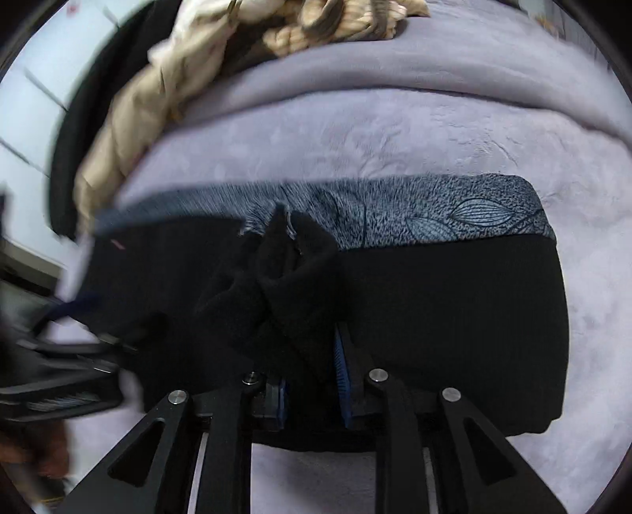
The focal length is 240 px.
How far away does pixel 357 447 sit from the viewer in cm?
11.6

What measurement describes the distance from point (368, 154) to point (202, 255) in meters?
0.162

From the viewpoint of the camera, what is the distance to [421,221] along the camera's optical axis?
139mm

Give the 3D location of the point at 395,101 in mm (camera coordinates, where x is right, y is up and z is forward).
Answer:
(90, 179, 202)

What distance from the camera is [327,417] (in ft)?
0.345

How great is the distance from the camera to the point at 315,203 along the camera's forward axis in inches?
6.36

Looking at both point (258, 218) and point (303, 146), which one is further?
point (303, 146)

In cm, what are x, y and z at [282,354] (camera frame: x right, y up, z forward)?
(-1.2, -3.6, 9.8)

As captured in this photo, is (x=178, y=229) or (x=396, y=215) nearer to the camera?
(x=396, y=215)

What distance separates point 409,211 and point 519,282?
87 mm

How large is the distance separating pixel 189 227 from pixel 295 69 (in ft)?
0.794

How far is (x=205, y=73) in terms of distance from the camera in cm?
25.5

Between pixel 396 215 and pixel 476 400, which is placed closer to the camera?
pixel 476 400

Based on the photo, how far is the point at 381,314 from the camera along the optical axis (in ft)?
0.426

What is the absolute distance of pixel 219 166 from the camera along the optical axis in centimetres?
24.3

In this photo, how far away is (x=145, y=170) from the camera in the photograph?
297 millimetres

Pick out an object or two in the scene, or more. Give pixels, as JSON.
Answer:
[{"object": "pants", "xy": [284, 276]}]

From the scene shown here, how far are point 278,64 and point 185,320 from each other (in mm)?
360
